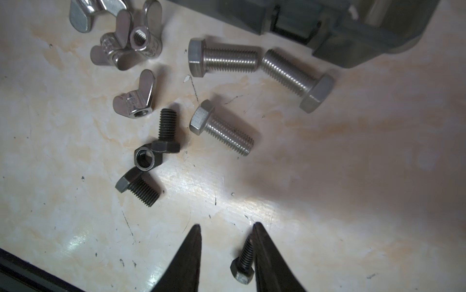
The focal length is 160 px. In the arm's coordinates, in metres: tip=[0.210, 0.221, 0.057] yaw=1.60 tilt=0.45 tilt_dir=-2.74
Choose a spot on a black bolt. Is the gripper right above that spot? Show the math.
Black bolt: pixel (242, 269)
Going straight down, the gripper lands at: (239, 201)
Error right in the picture ≈ 0.004 m
Error up in the picture ≈ -0.050 m
Picture right, in the arm's axes = (cos(yaw), sin(yaw)) = (cos(1.60), sin(1.60)) = (-0.029, 1.000)
Picture up, in the arm's axes = (-sin(yaw), cos(yaw)) = (-1.000, -0.029)
Move = error right · picture right + error up · picture up = 0.004 · (-0.029, 1.000) + (-0.050) · (-1.000, -0.029) = (0.050, 0.005) m
Target = tip + move = (0.210, 0.221) + (0.050, 0.005) = (0.260, 0.226) m
Length of the move = √(0.050² + 0.005²) = 0.050 m
Lined up (within 0.02 m)? 0.050 ≥ 0.02, so no
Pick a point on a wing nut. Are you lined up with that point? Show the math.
Wing nut: pixel (83, 17)
Going straight down, the gripper lands at: (239, 201)
Error right in the picture ≈ -0.135 m
Error up in the picture ≈ 0.149 m
Picture right, in the arm's axes = (cos(yaw), sin(yaw)) = (cos(1.60), sin(1.60)) = (-0.029, 1.000)
Picture up, in the arm's axes = (-sin(yaw), cos(yaw)) = (-1.000, -0.029)
Move = error right · picture right + error up · picture up = -0.135 · (-0.029, 1.000) + 0.149 · (-1.000, -0.029) = (-0.145, -0.139) m
Target = tip + move = (0.210, 0.221) + (-0.145, -0.139) = (0.065, 0.082) m
Length of the move = √((-0.145)² + (-0.139)²) = 0.201 m
Lined up (within 0.02 m)? 0.201 ≥ 0.02, so no
